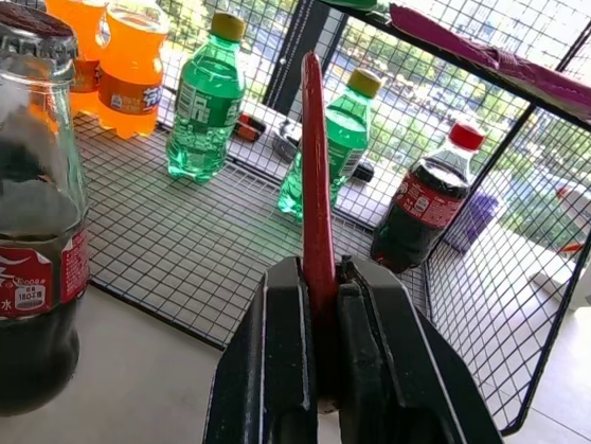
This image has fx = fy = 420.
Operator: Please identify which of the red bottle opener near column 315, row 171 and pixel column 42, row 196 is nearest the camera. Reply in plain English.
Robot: Of pixel column 42, row 196 and the red bottle opener near column 315, row 171, the one nearer the lens is the red bottle opener near column 315, row 171.
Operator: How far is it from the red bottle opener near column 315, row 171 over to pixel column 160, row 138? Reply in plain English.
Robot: The red bottle opener near column 315, row 171 and pixel column 160, row 138 sit about 402 millimeters from each other.
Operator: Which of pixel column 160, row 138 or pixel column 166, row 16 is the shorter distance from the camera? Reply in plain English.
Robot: Comparing pixel column 160, row 138 and pixel column 166, row 16, the smaller distance from the camera belongs to pixel column 166, row 16.
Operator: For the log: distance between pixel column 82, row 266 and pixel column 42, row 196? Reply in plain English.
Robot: Taking depth into account, pixel column 82, row 266 and pixel column 42, row 196 are 40 millimeters apart.
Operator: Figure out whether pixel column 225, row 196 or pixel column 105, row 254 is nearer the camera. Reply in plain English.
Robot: For pixel column 105, row 254 versus pixel column 225, row 196, closer to the camera is pixel column 105, row 254.
